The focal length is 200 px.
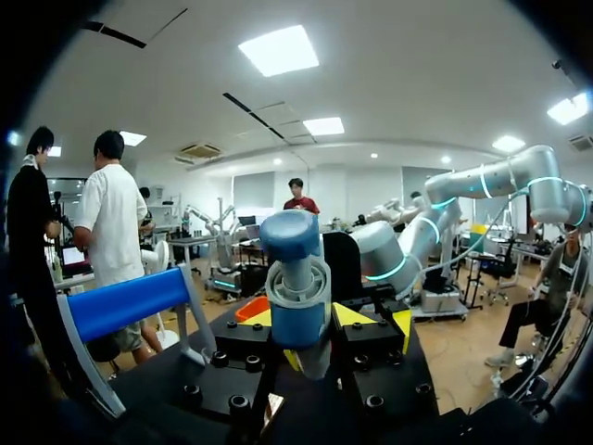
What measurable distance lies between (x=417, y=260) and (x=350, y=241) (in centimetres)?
25.5

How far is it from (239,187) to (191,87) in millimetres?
4698

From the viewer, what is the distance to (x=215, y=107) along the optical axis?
2.040 metres

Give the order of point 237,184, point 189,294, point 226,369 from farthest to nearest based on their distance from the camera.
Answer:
point 237,184 → point 189,294 → point 226,369

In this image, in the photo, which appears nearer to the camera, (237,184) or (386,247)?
(386,247)

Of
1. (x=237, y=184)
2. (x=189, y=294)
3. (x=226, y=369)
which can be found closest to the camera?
(x=226, y=369)

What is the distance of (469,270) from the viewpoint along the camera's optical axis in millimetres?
3015

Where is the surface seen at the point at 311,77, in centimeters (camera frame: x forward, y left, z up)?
(165.1, -6.7, 167.6)

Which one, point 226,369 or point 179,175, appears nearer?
point 226,369

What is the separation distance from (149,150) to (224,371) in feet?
15.180

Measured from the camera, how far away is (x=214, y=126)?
262.2 cm

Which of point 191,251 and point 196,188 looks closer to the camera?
point 191,251

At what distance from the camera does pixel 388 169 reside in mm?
4792

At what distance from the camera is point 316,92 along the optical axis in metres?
1.954

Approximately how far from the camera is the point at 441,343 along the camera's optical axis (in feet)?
4.219

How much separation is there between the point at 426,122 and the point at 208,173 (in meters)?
5.692

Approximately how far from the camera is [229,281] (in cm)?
259.8

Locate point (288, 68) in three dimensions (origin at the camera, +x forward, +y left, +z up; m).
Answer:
(1.418, 0.165, 1.595)

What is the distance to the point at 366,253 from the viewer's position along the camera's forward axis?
379mm

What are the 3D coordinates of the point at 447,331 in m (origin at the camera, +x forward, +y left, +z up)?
(1.441, -1.454, -1.023)

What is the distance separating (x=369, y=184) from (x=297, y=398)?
5.206 meters

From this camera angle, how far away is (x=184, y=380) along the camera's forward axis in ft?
0.962

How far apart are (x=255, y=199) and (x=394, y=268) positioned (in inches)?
234.06
